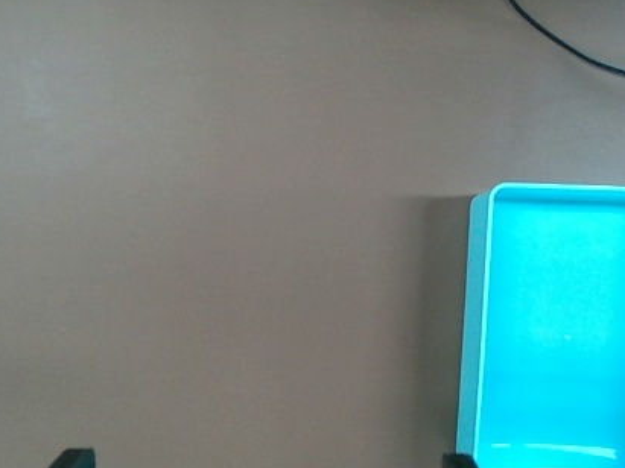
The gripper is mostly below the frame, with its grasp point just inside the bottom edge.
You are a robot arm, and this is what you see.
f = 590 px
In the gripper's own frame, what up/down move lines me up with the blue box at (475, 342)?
Down 74 millimeters

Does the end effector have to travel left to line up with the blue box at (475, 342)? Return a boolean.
False

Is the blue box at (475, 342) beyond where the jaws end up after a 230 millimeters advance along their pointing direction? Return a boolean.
True

